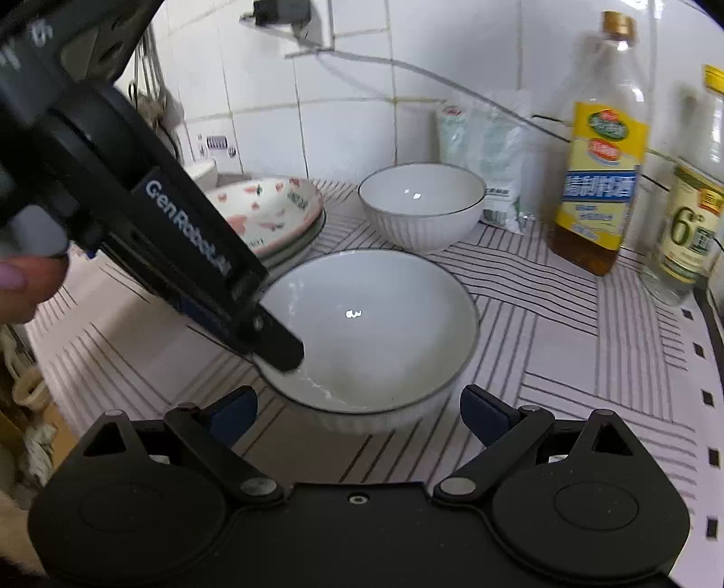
**Question:** depth from camera for pixel (523, 60)
(Unit: inches)
**Answer:** 9.8 in

**Question:** Is pixel (301, 234) further back in the scene than pixel (360, 107)?
**Answer:** nope

**Question:** What's the distance to pixel (597, 215) from the camera position (inches)?
**Answer:** 9.7 in

**Question:** Identify whichever of pixel (315, 462) and pixel (237, 99) lies farther from the camera.
**Answer:** pixel (237, 99)

